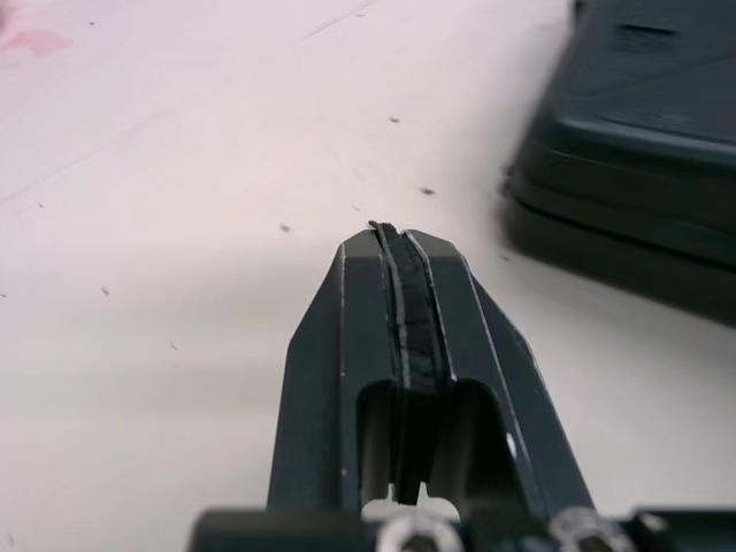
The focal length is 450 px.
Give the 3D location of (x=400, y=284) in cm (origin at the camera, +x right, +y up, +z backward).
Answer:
(0.5, -0.2, -7.0)

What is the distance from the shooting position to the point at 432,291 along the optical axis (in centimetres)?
6.8

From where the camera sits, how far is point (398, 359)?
0.061m

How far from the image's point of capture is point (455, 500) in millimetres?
63

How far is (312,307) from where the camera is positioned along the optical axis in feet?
0.223

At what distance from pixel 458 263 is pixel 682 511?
0.042 meters

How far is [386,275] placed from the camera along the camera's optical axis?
7.2 centimetres

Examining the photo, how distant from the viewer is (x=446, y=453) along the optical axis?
0.205 ft

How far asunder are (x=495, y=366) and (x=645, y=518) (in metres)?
0.023

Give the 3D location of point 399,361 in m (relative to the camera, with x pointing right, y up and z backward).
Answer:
(0.004, -0.012, -0.060)

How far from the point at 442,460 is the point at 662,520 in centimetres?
2.6

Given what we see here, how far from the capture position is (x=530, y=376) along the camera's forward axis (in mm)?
60

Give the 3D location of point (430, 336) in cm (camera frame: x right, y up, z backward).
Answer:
(0.8, -0.9, -6.3)

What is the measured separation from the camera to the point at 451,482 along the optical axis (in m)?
0.063

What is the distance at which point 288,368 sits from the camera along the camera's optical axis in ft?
0.199
